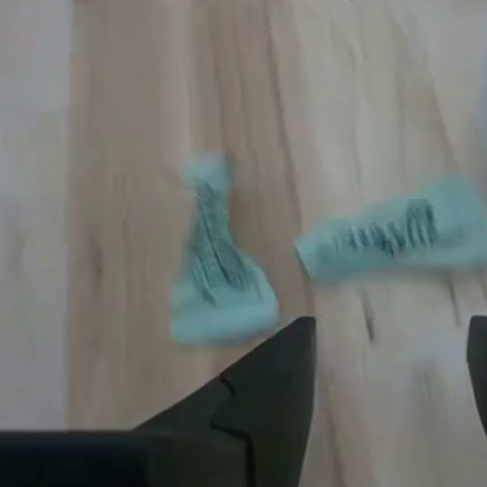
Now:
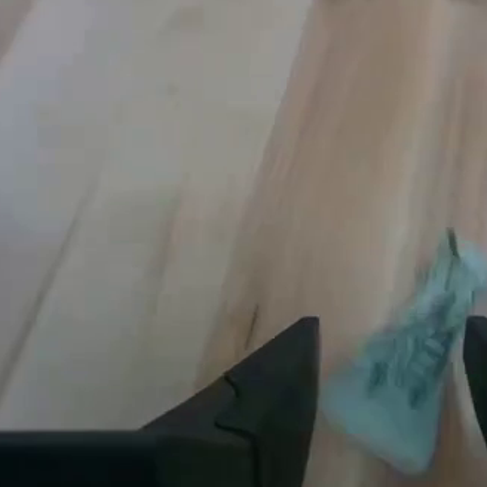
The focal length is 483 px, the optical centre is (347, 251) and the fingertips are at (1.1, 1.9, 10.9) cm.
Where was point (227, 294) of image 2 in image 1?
[73, 261]
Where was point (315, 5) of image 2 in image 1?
[75, 7]
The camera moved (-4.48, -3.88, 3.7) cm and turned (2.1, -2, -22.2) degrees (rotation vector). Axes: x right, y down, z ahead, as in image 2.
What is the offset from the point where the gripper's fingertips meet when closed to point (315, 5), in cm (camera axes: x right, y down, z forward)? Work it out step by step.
Match in image 1: (75, 7)
Lens distortion: small
With the camera's turn undone = (75, 7) rotated by (-2.1, 2, 22.2) degrees = (206, -46)
Shift in x = 206 - 315 = -109 px
Pixels from centre = 206 - 347 = -141 px
Depth = (focal length * move right - pixels from centre * move ahead) / shift = (483 * (-4.48) - (-141) * 3.7) / (-109) = (-2163.84 - (-521.7)) / (-109) = -1642.14 / (-109) = 15.1 cm
Right of the camera = (x - centre x) * depth / focal length = (315 - 347) * 15.1 / 483 = -1.0 cm
Down from the camera = (y - centre y) * depth / focal length = (5 - 251) * 15.1 / 483 = -7.7 cm
Offset = (right, down, depth) - fingertips = (-1.0, -7.7, 15.1) - (1.1, 1.9, 10.9) = (-2.1, -9.6, 4.2) cm
Between the fingers? no
